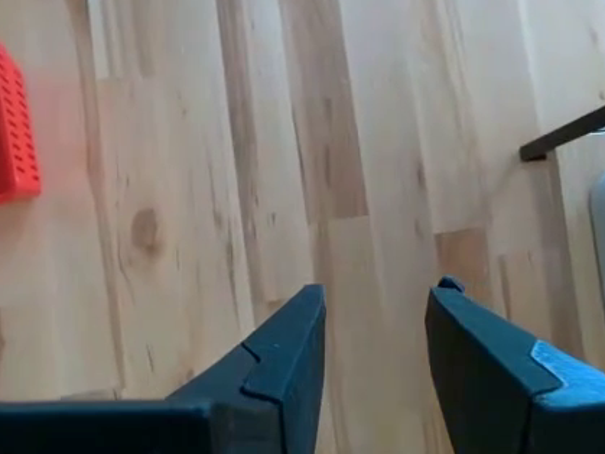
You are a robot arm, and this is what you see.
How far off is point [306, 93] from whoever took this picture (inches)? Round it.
roughly 13 in

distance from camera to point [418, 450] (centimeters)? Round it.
roughly 32 cm

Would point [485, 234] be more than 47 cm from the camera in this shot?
no

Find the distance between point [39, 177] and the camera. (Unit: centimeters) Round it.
roughly 33 cm

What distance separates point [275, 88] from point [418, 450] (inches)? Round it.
roughly 11 in

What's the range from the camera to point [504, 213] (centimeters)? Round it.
roughly 33 cm

